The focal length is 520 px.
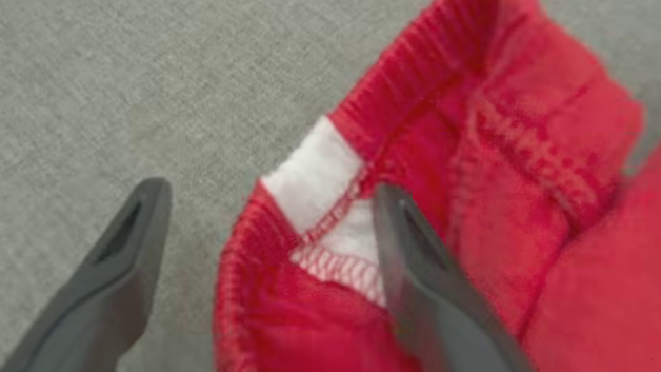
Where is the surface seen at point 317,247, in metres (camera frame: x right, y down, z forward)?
(-0.003, 0.013, 0.111)

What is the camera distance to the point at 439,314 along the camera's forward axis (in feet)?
0.257

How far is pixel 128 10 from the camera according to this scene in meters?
0.158

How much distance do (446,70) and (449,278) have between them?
0.055 metres

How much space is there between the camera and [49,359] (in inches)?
2.54

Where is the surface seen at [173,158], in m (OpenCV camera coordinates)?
(-0.041, -0.007, 0.130)

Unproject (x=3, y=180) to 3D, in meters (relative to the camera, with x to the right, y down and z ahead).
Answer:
(-0.083, -0.001, 0.123)

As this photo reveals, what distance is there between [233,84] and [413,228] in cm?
7.5

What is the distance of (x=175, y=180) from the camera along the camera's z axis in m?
0.127

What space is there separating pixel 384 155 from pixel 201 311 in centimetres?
5.4

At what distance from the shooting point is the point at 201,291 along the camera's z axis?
11.3 cm

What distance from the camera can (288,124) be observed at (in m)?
0.139

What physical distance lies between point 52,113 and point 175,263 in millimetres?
59

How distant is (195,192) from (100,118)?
0.036 m

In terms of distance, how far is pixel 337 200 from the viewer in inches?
4.52

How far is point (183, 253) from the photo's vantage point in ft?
0.385

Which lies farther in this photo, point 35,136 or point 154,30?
point 154,30

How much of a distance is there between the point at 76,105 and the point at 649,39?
0.179 meters

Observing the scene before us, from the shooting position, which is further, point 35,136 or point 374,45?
point 374,45

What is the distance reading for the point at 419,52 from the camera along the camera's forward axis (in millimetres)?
118
